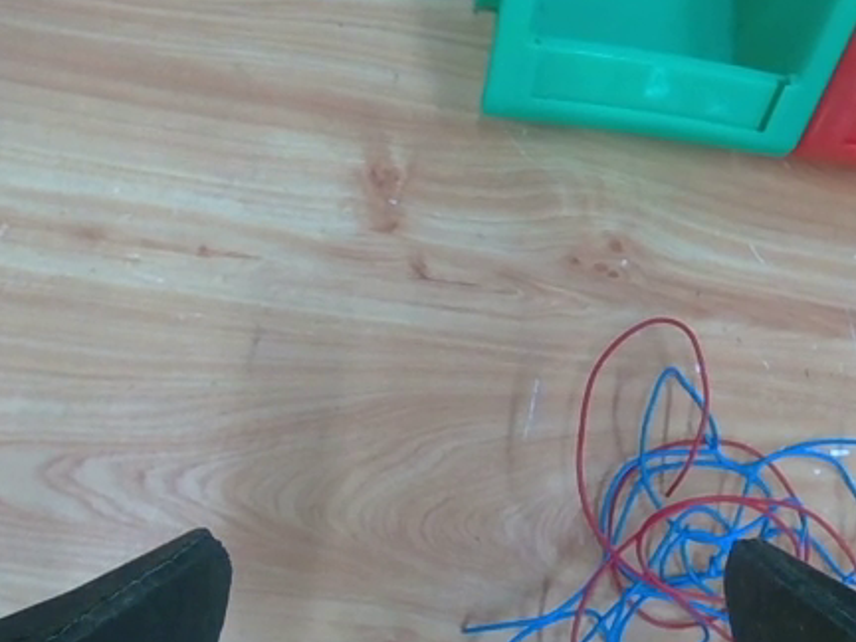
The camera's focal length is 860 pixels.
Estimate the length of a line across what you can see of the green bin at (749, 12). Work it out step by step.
Real size: about 12.1 cm
Edges: (492, 57), (839, 57)
Size in pixels = 839 - 492 = 347 px
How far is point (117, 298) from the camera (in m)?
0.292
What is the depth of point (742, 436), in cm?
34.1
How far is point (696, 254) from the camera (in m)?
0.342
